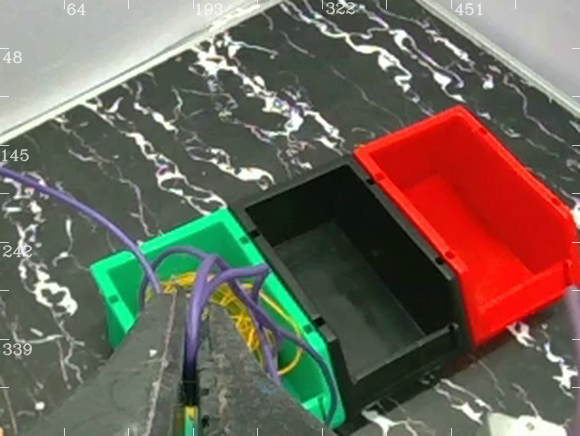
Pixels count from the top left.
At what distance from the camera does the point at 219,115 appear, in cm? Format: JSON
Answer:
{"answer_cm": 82.1}
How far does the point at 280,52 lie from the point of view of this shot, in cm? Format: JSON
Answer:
{"answer_cm": 88.5}
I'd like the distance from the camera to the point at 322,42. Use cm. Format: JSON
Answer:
{"answer_cm": 90.1}
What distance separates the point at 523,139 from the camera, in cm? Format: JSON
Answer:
{"answer_cm": 84.4}
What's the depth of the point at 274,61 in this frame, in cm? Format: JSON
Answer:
{"answer_cm": 87.6}
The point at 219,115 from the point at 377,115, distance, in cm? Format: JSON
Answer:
{"answer_cm": 15.9}
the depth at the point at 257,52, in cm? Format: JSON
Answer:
{"answer_cm": 88.2}
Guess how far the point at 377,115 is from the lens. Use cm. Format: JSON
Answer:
{"answer_cm": 84.4}
